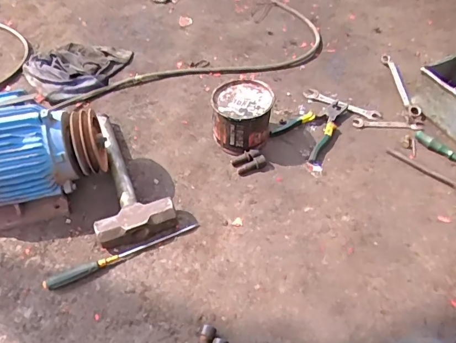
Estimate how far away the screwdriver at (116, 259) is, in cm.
68.0
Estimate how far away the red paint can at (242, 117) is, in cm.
81.9
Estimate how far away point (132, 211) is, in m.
0.747
